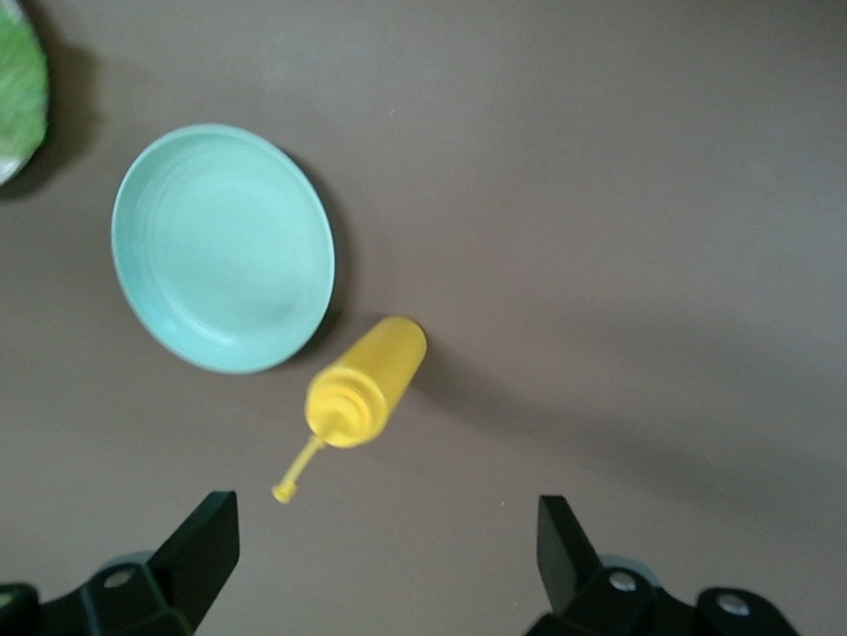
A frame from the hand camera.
required lateral move for the yellow squeeze bottle: left
TCP correction for the mint-green plate at <221, 237>: left: 16 cm; up: 10 cm
forward end effector travel left to the yellow squeeze bottle: 12 cm
